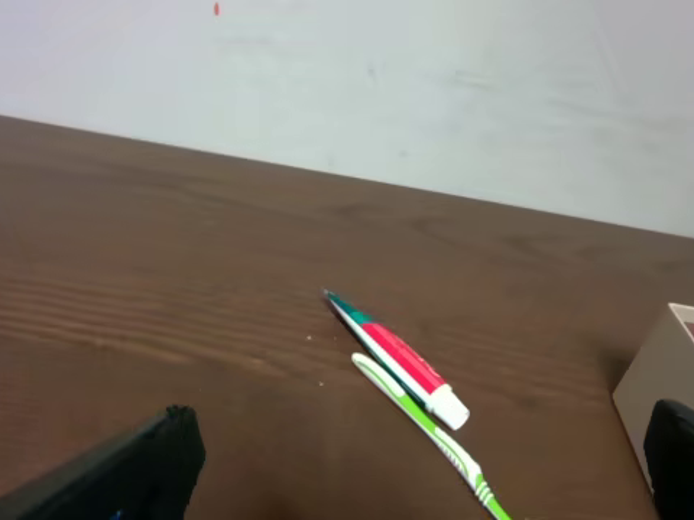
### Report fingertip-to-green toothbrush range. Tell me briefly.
The green toothbrush lies roughly 0.228 meters from the fingertips.

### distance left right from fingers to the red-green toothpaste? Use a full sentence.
The sideways correction needed to align the end effector with the red-green toothpaste is 0.012 meters left.

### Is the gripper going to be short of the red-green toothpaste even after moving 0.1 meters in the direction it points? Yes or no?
yes

